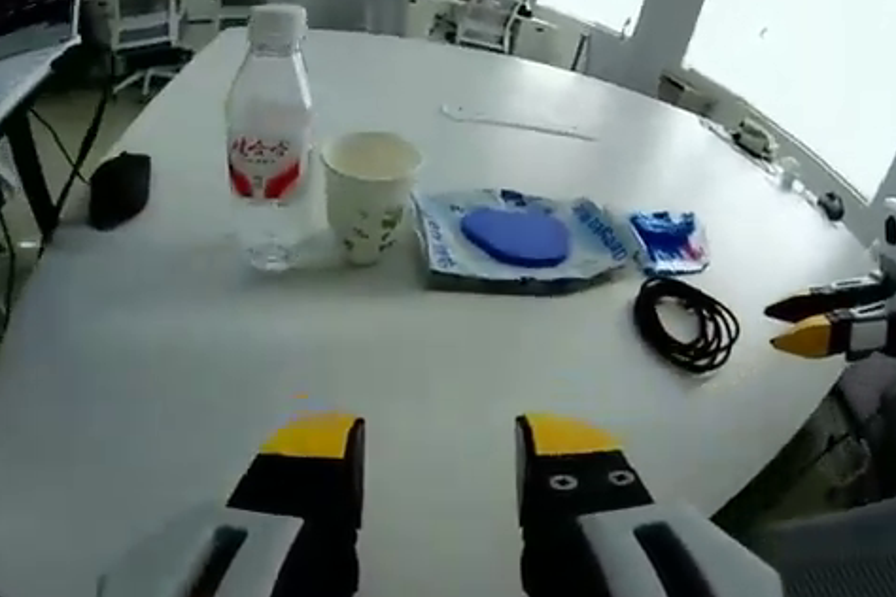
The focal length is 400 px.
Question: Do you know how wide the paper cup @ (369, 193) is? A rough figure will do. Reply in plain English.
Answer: Side to side, the width of the paper cup @ (369, 193) is about 5 cm.

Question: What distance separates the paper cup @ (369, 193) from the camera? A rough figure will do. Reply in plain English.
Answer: The range from the camera to the paper cup @ (369, 193) is 24 cm.

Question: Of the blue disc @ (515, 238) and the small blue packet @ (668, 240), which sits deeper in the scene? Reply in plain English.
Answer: Measured from the camera, the farther of the blue disc @ (515, 238) and the small blue packet @ (668, 240) is the small blue packet.

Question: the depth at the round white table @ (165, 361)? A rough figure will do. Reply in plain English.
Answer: The camera is separated from the round white table @ (165, 361) by 19 cm.

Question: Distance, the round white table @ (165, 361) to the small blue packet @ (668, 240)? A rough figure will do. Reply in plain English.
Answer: The segment joining the round white table @ (165, 361) and the small blue packet @ (668, 240) has a length of 48 cm.

